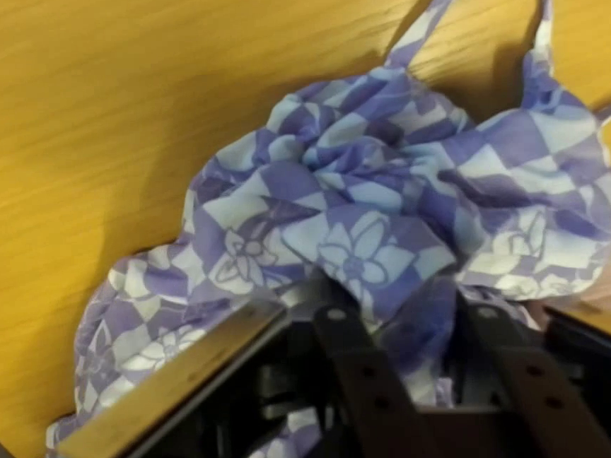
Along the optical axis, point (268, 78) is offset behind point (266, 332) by 5.4 centimeters.
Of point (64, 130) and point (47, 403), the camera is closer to point (64, 130).
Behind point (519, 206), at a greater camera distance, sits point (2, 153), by 2.5 centimeters.
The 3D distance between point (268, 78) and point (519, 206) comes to 8.8 centimeters.
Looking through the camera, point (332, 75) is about 17.3 centimeters away.
